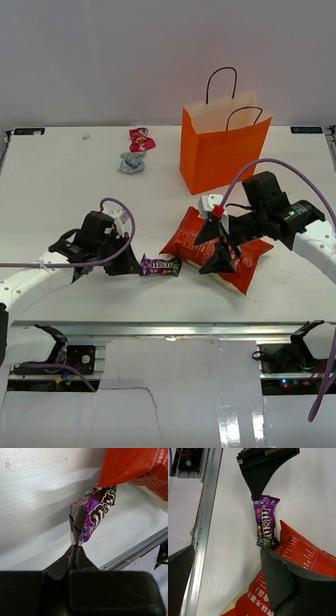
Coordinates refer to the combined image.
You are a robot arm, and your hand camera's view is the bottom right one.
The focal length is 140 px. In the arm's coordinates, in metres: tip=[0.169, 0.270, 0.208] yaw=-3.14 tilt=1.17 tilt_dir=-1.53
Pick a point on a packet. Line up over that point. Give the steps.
Packet: at (265, 521)
Going straight down, the gripper lands at: (237, 562)
Offset right in the image ≈ 0.064 m
Offset up in the image ≈ 0.086 m
Image right, in the arm's axes = (cos(yaw), sin(yaw)) = (cos(-3.14), sin(-3.14)) = (-1.000, -0.002)
Image up, in the arm's axes = (-sin(yaw), cos(yaw)) = (0.002, -1.000)
Move = offset right × image right + offset up × image up = 0.064 × (-1.000, -0.002) + 0.086 × (0.002, -1.000) = (-0.064, -0.086) m
Goal = tip + move = (0.169, 0.270) + (-0.064, -0.086) = (0.105, 0.184) m
Distance to move = √((-0.064)² + (-0.086)²) = 0.107 m
Already lined up (within 0.02 m)? 0.107 ≥ 0.02, so no
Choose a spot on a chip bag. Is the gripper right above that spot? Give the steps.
Chip bag: at (306, 560)
Going straight down, the gripper lands at: (237, 562)
Offset right in the image ≈ 0.125 m
Offset up in the image ≈ -0.002 m
Image right, in the arm's axes = (cos(yaw), sin(yaw)) = (cos(-3.14), sin(-3.14)) = (-1.000, -0.002)
Image up, in the arm's axes = (-sin(yaw), cos(yaw)) = (0.002, -1.000)
Move = offset right × image right + offset up × image up = 0.125 × (-1.000, -0.002) + (-0.002) × (0.002, -1.000) = (-0.125, 0.002) m
Goal = tip + move = (0.169, 0.270) + (-0.125, 0.002) = (0.044, 0.272) m
Distance to move = √((-0.125)² + 0.002²) = 0.125 m
Lined up (within 0.02 m)? 0.125 ≥ 0.02, so no
